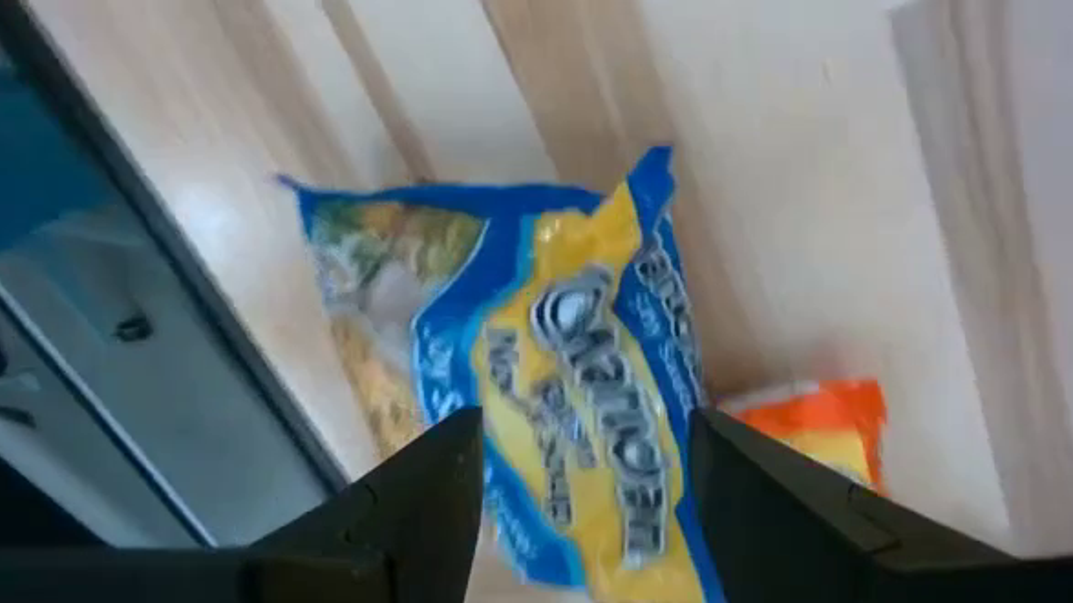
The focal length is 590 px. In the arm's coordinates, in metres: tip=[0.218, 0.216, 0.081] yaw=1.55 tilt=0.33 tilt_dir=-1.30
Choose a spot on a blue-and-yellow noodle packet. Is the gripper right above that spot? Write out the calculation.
Blue-and-yellow noodle packet: at (563, 421)
Where the gripper would land: (625, 358)
Offset right in the image ≈ -0.014 m
Offset up in the image ≈ -0.019 m
Image right, in the arm's axes = (cos(yaw), sin(yaw)) = (cos(1.55), sin(1.55)) = (0.021, 1.000)
Image up, in the arm's axes = (-sin(yaw), cos(yaw)) = (-1.000, 0.021)
Move = offset right × image right + offset up × image up = -0.014 × (0.021, 1.000) + (-0.019) × (-1.000, 0.021) = (0.019, -0.014) m
New position = tip + move = (0.218, 0.216) + (0.019, -0.014) = (0.237, 0.202) m
Length of the move = √(0.019² + (-0.014)²) = 0.024 m
Lined up (within 0.02 m)? 0.024 ≥ 0.02, so no
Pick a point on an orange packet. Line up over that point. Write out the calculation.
Orange packet: at (810, 430)
Where the gripper would land: (625, 358)
Offset right in the image ≈ 0.048 m
Offset up in the image ≈ -0.032 m
Image right, in the arm's axes = (cos(yaw), sin(yaw)) = (cos(1.55), sin(1.55)) = (0.021, 1.000)
Image up, in the arm's axes = (-sin(yaw), cos(yaw)) = (-1.000, 0.021)
Move = offset right × image right + offset up × image up = 0.048 × (0.021, 1.000) + (-0.032) × (-1.000, 0.021) = (0.033, 0.047) m
New position = tip + move = (0.218, 0.216) + (0.033, 0.047) = (0.251, 0.263) m
Length of the move = √(0.033² + 0.047²) = 0.057 m
Lined up before the move (within 0.02 m)? 0.057 ≥ 0.02, so no
